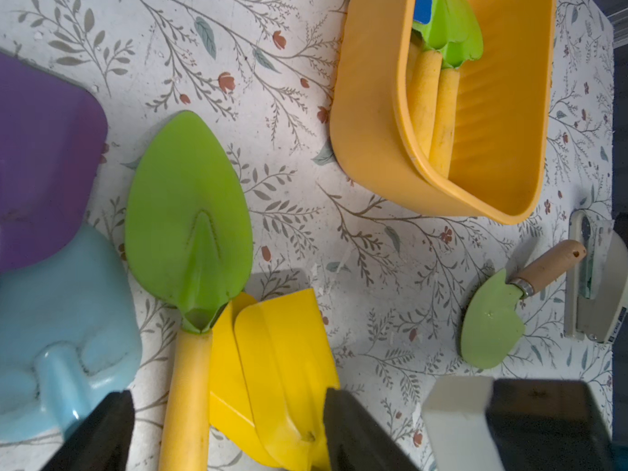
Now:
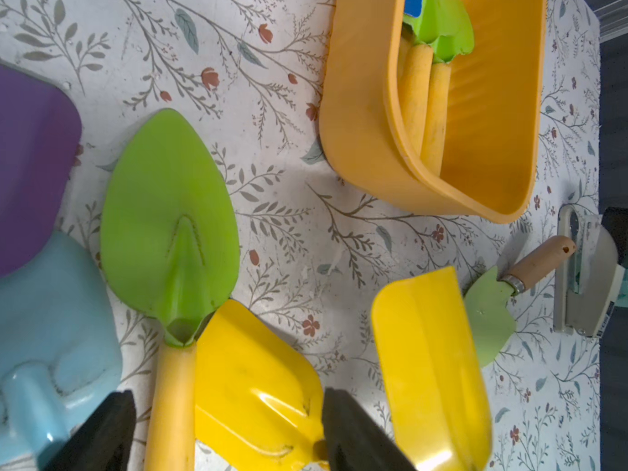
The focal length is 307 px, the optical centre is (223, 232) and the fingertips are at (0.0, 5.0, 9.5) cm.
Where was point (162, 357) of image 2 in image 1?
[180, 343]
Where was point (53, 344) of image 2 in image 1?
[80, 328]
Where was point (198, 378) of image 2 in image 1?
[213, 364]
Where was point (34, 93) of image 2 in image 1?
[65, 95]
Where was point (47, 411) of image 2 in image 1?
[73, 390]
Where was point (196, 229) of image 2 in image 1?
[213, 224]
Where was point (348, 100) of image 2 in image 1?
[358, 103]
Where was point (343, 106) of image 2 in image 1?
[352, 109]
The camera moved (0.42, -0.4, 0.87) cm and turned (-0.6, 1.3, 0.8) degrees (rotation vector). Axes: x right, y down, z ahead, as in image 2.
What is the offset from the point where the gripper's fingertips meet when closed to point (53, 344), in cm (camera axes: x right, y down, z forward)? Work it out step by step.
In image 1: (80, 328)
Lens distortion: small
Corrected for the turn = (80, 328) rotated by (0.6, -1.3, -0.8) degrees = (73, 328)
Parallax in x = 73 - 53 = 20 px
Pixels from centre = 73 - 223 = -150 px
Depth = (focal length * move right - pixels from centre * move ahead) / parallax = (307 * 0.42 - (-150) * 0.87) / 20 = (128.94 - (-130.5)) / 20 = 259.44 / 20 = 13.0 cm
Right of the camera ~ -7.3 cm
Down from the camera ~ 4.4 cm
From the fingertips = (right, down, depth) - fingertips = (-7.3, 4.4, 13.0) - (0.0, 5.0, 9.5) = (-7.3, -0.6, 3.5) cm
Is that point where the fingertips would close? no
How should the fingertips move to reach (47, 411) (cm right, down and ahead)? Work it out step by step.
In image 1: (73, 390)
Lens distortion: small
Corrected for the turn = (73, 390) rotated by (0.6, -1.3, -0.8) degrees = (67, 390)
Parallax in y = 390 - 411 = -21 px
Pixels from centre = 390 - 232 = 158 px
Depth = (focal length * move down - pixels from centre * move ahead) / parallax = (307 * (-0.4) - 158 * 0.87) / (-21) = (-122.8 - 137.46) / (-21) = -260.26 / (-21) = 12.4 cm
Right of the camera ~ -7.1 cm
Down from the camera ~ 6.8 cm
From the fingertips = (right, down, depth) - fingertips = (-7.1, 6.8, 12.4) - (0.0, 5.0, 9.5) = (-7.1, 1.8, 2.9) cm
Is that point where the fingertips would close? no
